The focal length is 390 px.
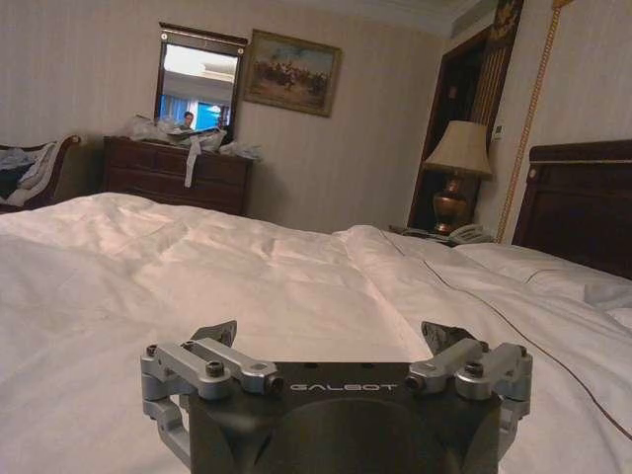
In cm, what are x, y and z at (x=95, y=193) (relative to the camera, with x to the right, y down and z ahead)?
(-195.1, -41.9, 346.6)

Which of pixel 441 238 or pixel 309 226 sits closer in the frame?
pixel 441 238

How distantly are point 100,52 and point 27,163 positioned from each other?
1145 millimetres

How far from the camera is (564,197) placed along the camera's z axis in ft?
5.869

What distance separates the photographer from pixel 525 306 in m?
0.775

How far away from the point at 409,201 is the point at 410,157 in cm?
44.0

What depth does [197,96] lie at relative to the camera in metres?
3.474

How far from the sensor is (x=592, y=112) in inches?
69.48

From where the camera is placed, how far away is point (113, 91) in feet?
11.279

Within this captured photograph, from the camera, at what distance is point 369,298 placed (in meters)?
0.879

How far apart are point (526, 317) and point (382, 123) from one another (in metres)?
3.273

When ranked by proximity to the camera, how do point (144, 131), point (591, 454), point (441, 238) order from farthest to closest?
point (144, 131), point (441, 238), point (591, 454)

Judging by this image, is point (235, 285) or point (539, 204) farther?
point (539, 204)

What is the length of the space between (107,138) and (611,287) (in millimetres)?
3293

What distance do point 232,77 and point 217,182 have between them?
1.032m

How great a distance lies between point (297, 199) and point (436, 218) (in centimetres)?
155.0

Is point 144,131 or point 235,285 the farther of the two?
point 144,131

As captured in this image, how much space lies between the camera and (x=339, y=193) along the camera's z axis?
3821 mm

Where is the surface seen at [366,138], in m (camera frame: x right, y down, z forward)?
(0.536, -0.975, 3.741)

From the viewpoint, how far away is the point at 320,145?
371.3 cm

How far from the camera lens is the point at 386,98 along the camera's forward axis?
3685mm

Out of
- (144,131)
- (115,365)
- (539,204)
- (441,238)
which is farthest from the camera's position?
(144,131)

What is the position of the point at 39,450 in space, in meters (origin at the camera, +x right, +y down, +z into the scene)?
(-0.226, 0.176, 0.318)
